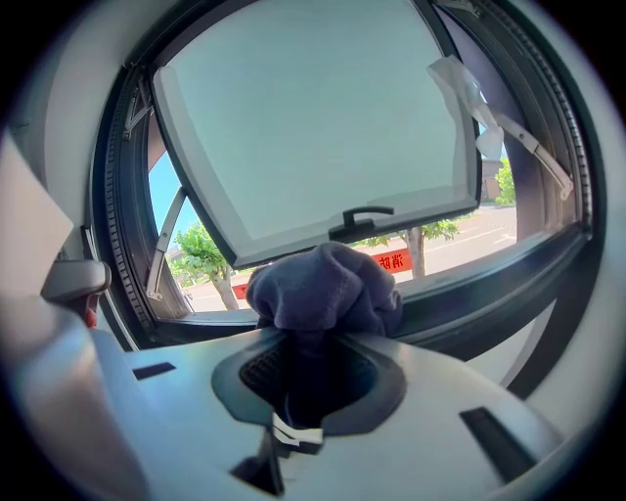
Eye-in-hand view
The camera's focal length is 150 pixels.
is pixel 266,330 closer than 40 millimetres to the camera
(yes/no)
no
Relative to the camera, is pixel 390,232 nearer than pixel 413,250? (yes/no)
yes
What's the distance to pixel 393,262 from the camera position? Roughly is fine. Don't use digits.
three thousand four hundred ninety-eight millimetres
